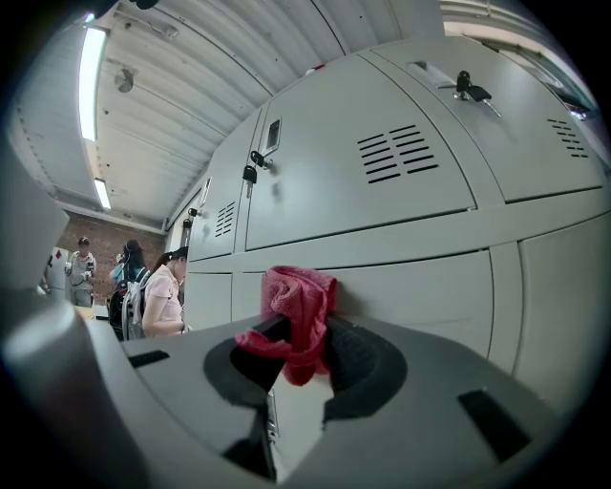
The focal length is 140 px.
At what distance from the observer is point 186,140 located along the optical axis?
117.9 centimetres

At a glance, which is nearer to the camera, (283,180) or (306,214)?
(306,214)

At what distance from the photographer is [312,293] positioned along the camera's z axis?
10.1cm

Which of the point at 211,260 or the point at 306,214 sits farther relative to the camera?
the point at 211,260

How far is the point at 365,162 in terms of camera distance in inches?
5.02

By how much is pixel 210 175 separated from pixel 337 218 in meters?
0.48

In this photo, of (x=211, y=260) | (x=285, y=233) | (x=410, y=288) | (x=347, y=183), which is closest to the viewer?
(x=410, y=288)

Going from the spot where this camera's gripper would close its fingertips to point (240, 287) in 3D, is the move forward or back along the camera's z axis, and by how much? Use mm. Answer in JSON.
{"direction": "forward", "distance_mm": 85}

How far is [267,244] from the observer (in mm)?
177

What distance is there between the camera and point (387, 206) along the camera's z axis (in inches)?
4.33

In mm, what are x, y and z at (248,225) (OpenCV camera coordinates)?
(-86, -25, 208)

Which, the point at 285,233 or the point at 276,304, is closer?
the point at 276,304

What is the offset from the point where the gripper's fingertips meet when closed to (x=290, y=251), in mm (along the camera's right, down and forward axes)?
(-10, -43, 48)

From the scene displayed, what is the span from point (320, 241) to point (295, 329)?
0.08 metres

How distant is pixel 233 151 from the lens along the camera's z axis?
1.088ft

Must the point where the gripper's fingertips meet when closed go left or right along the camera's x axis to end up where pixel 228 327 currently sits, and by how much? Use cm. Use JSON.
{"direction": "left", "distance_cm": 3.7}

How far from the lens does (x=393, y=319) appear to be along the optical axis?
0.09m

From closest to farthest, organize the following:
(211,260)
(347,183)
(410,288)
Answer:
(410,288)
(347,183)
(211,260)

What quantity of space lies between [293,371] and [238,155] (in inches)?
16.15

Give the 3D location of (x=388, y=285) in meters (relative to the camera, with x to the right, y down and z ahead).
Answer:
(0.062, 0.032, 0.098)

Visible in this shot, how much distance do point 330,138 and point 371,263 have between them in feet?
0.52

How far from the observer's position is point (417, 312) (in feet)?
0.27

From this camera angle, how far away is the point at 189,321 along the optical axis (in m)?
0.29

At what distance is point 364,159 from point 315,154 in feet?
0.22

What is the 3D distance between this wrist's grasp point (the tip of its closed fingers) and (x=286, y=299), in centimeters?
1.8

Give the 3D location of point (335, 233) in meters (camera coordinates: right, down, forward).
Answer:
(0.027, -0.008, 0.132)

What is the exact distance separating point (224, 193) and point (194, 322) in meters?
0.32
